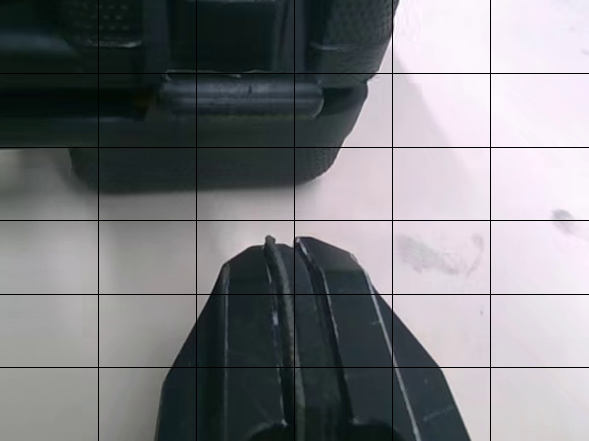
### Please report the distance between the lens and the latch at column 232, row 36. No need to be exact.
88 mm.

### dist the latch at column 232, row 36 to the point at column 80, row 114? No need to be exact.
30 mm.

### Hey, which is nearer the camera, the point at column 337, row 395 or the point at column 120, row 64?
The point at column 337, row 395.

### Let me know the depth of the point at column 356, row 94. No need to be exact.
108 mm.

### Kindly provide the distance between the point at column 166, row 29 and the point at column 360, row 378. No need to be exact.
62 mm.

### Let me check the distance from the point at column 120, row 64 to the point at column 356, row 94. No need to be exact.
48 mm.

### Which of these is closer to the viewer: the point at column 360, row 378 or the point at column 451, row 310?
The point at column 360, row 378.

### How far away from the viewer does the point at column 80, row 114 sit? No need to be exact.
89 mm.

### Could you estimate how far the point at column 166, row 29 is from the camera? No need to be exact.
84 mm.

